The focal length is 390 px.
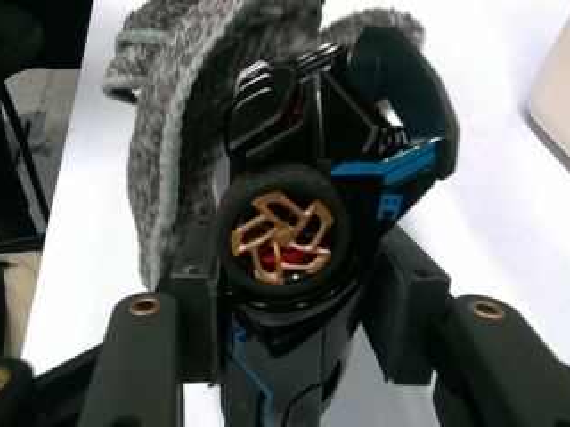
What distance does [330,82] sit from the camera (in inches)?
2.83

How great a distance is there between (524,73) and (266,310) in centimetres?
32.3

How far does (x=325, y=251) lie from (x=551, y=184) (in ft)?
0.734

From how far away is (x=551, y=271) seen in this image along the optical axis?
20.5 centimetres

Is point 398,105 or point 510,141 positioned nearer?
point 398,105

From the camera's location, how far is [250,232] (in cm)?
7.5

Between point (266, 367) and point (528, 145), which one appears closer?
point (266, 367)

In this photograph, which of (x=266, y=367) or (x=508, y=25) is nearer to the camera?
(x=266, y=367)

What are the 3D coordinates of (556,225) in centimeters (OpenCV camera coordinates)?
(14.7, 0.6, 22.3)

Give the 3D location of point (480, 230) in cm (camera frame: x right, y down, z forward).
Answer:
(10.5, 0.9, 21.9)

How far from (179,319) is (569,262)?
21.6cm

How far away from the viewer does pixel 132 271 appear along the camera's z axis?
19.7 cm

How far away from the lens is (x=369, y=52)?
0.075 meters

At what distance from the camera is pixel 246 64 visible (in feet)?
0.274

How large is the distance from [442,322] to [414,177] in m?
0.027

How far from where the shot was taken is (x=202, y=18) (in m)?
0.091

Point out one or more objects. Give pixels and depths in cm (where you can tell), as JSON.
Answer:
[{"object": "toy car", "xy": [321, 214], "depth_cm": 7.3}, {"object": "sock", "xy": [187, 116]}]

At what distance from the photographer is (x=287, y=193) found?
0.072 m
